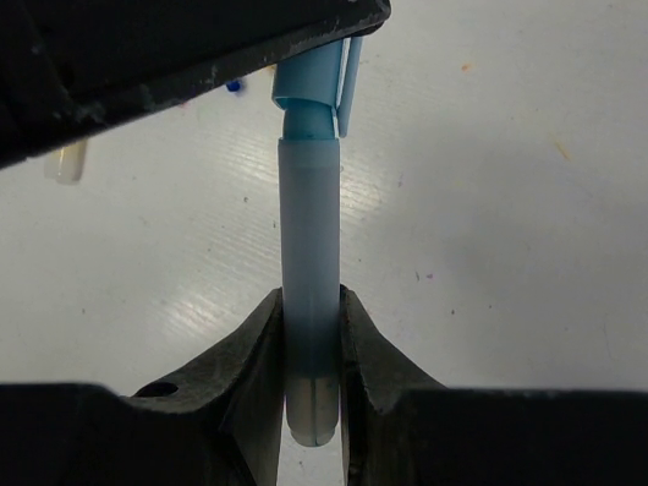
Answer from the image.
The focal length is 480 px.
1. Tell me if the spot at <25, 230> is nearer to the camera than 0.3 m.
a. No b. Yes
a.
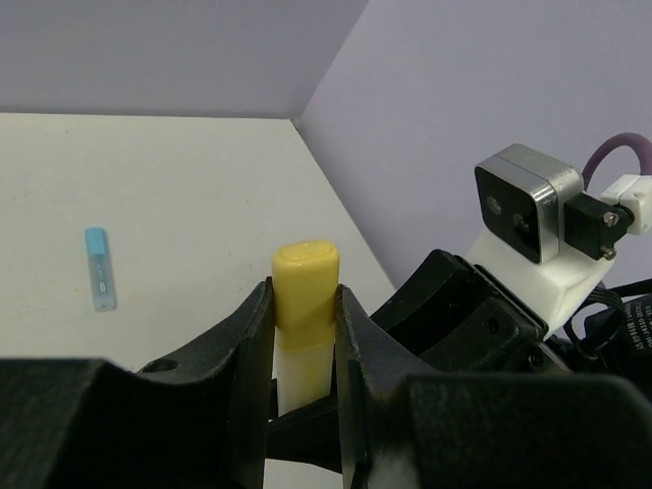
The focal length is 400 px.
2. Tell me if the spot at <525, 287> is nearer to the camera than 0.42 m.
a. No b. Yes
b.
